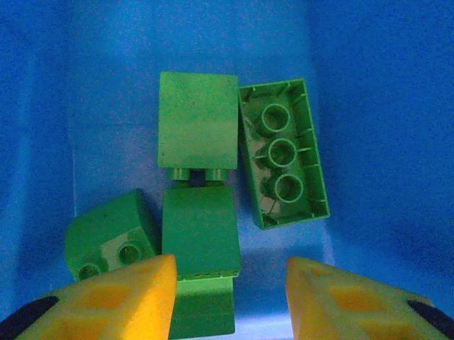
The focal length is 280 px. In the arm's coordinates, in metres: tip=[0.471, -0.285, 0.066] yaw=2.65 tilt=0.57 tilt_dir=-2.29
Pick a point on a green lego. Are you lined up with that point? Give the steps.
Green lego: at (278, 141)
Going straight down, the gripper lands at: (226, 261)
Error right in the image ≈ 0.024 m
Error up in the image ≈ 0.049 m
Image right, in the arm's axes = (cos(yaw), sin(yaw)) = (cos(2.65), sin(2.65)) = (-0.882, 0.472)
Image up, in the arm's axes = (-sin(yaw), cos(yaw)) = (-0.472, -0.882)
Move = error right * image right + error up * image up = 0.024 * (-0.882, 0.472) + 0.049 * (-0.472, -0.882) = (-0.044, -0.032) m
Goal = tip + move = (0.471, -0.285) + (-0.044, -0.032) = (0.427, -0.317) m
Length of the move = sqrt((-0.044)^2 + (-0.032)^2) = 0.054 m
Lined up (within 0.02 m)? 0.054 >= 0.02, so no
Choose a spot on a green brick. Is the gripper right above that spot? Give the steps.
Green brick: at (197, 137)
Going straight down, the gripper lands at: (226, 261)
Error right in the image ≈ -0.011 m
Error up in the image ≈ 0.048 m
Image right, in the arm's axes = (cos(yaw), sin(yaw)) = (cos(2.65), sin(2.65)) = (-0.882, 0.472)
Image up, in the arm's axes = (-sin(yaw), cos(yaw)) = (-0.472, -0.882)
Move = error right * image right + error up * image up = -0.011 * (-0.882, 0.472) + 0.048 * (-0.472, -0.882) = (-0.013, -0.048) m
Goal = tip + move = (0.471, -0.285) + (-0.013, -0.048) = (0.458, -0.333) m
Length of the move = sqrt((-0.013)^2 + (-0.048)^2) = 0.050 m
Lined up (within 0.02 m)? 0.050 >= 0.02, so no
